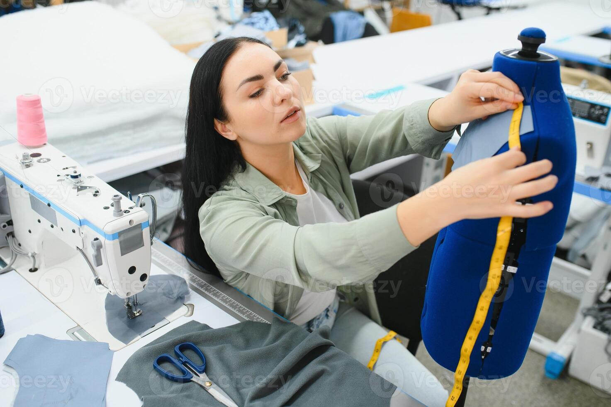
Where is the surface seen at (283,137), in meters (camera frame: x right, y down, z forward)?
(-0.05, -0.14, 1.15)

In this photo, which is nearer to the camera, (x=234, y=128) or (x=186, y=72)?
(x=234, y=128)

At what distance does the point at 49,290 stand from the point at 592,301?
1.97m

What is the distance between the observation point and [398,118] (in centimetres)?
128

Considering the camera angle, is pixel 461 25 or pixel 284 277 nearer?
pixel 284 277

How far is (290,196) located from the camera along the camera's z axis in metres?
1.23

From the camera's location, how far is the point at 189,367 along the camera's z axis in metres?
0.97

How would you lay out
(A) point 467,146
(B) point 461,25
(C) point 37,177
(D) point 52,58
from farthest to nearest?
(B) point 461,25 > (D) point 52,58 > (C) point 37,177 > (A) point 467,146

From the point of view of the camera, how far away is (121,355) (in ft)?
3.40

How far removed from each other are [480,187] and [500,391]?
1.55 meters

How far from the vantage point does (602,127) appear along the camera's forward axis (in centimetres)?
174

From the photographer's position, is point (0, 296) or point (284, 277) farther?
point (0, 296)

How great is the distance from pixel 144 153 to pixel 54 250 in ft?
1.90

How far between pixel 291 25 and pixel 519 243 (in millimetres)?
2348

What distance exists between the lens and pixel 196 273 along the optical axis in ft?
4.25

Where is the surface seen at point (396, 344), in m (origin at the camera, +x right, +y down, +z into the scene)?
(0.23, 0.36, 1.36)

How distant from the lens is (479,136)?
0.91 metres

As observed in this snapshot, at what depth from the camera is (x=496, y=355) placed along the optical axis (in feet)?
3.29

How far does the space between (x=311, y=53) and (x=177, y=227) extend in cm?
101

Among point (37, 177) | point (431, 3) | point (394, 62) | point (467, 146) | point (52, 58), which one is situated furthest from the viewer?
point (431, 3)

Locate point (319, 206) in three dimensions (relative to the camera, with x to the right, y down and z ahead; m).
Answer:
(0.04, 0.01, 1.34)

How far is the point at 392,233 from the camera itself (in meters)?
0.82

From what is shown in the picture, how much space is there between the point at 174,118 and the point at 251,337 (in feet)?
3.48
